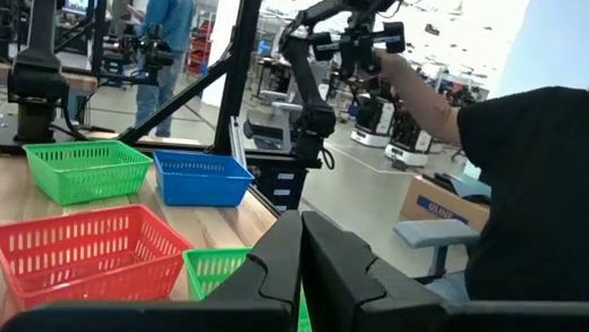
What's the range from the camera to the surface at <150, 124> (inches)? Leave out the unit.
28
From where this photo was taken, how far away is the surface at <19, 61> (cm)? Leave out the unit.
57
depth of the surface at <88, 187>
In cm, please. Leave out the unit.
51
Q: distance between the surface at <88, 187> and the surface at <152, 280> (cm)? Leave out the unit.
24
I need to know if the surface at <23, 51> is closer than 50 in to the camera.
yes
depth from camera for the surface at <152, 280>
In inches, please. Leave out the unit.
14
